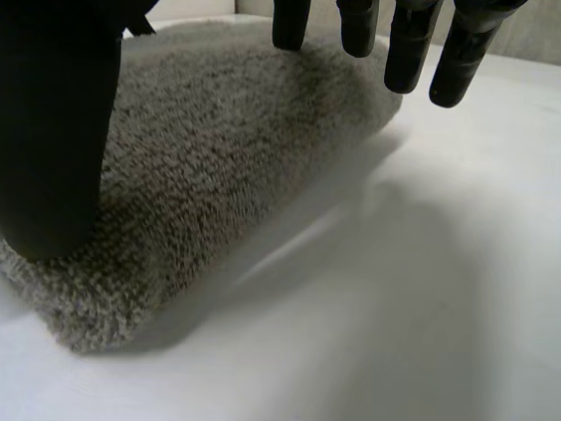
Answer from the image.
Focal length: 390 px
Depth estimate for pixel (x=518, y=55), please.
It's 55.3 cm away.
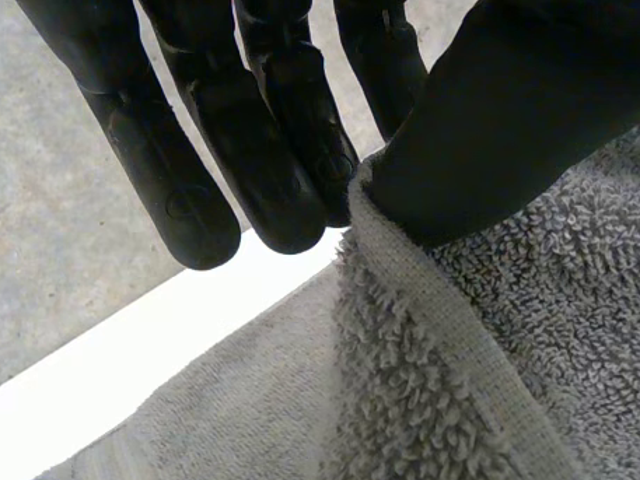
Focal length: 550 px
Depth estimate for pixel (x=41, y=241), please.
It's 55.5 cm away.
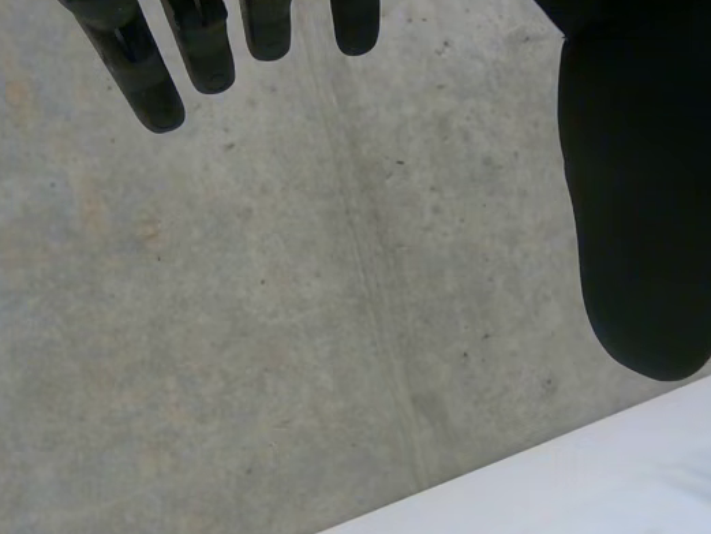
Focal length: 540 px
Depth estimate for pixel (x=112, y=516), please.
It's 61.7 cm away.
